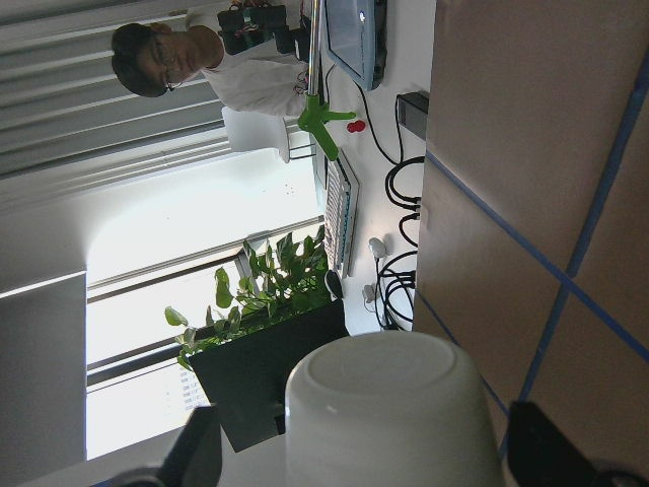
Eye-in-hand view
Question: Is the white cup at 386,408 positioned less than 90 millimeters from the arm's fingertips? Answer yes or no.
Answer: Yes.

